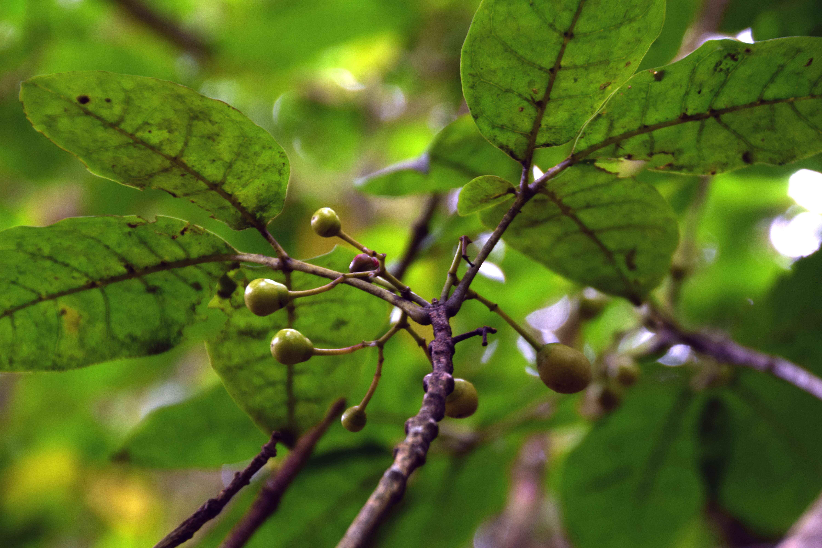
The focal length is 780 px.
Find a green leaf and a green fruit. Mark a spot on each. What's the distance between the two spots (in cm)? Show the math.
Green leaf: at (163, 140), depth: about 17.1 cm
Green fruit: at (563, 368), depth: about 16.5 cm
Offset across the image: about 9.9 cm
Depth offset = 17.1 - 16.5 = 0.6 cm
Distance = sqrt(offset across the image^2 + depth offset^2) = sqrt(9.9^2 + 0.6^2) = 9.9 cm
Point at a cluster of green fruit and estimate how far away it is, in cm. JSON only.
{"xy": [462, 397], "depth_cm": 16.8}
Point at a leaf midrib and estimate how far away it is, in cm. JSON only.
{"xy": [169, 159], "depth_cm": 17.3}
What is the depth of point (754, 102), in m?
0.17
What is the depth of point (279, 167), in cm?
17.9
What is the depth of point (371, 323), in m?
0.20
